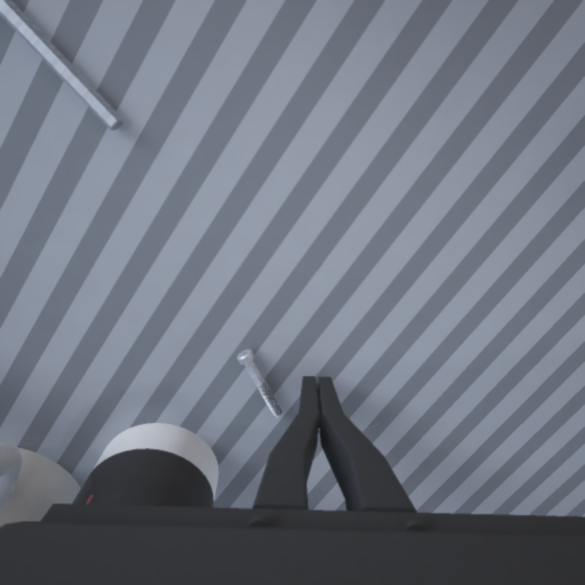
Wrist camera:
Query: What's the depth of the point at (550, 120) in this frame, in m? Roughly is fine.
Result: 0.12
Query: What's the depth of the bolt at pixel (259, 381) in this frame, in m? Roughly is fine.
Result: 0.14
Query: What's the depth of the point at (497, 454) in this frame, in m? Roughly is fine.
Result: 0.17
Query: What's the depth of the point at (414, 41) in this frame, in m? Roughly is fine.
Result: 0.11
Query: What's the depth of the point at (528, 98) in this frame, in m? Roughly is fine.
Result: 0.12
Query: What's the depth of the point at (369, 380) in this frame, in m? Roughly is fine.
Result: 0.15
